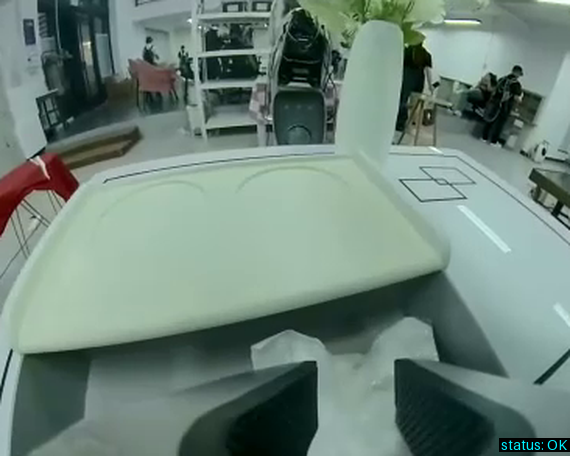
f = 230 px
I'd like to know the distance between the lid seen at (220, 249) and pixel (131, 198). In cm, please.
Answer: 9.3 centimetres.
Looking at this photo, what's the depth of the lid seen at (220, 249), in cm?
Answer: 12.2 centimetres.
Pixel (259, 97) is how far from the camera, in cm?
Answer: 165.4 centimetres.
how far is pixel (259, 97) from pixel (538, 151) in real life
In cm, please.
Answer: 423.8 centimetres.
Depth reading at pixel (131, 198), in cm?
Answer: 16.3 centimetres.
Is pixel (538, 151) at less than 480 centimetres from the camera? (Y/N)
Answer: Y.
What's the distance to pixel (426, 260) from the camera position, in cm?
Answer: 10.8 centimetres.
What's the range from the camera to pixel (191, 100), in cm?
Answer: 271.1 centimetres.
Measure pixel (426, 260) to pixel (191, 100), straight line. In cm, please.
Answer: 326.7 centimetres.
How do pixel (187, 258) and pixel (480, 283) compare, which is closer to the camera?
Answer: Pixel (187, 258).
